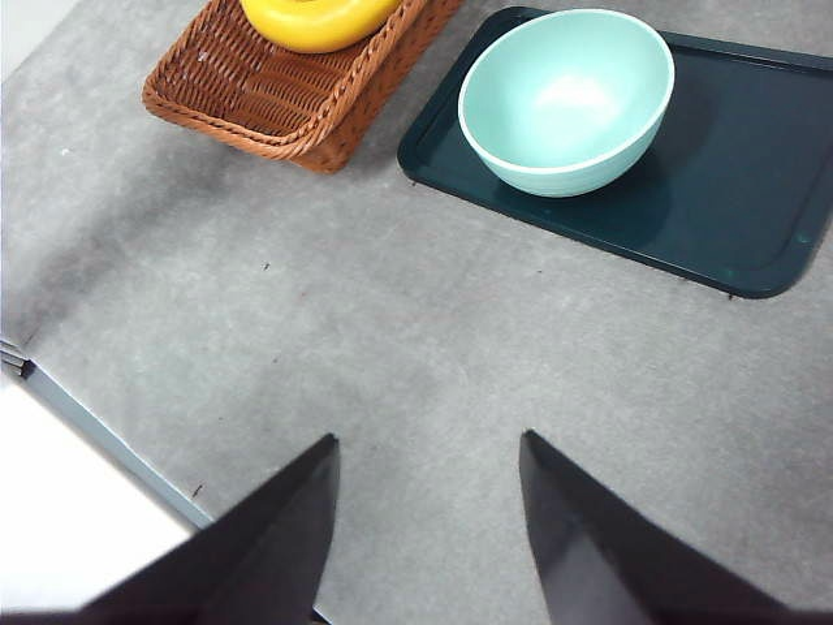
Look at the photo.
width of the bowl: 5 inches
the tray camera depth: 13 inches
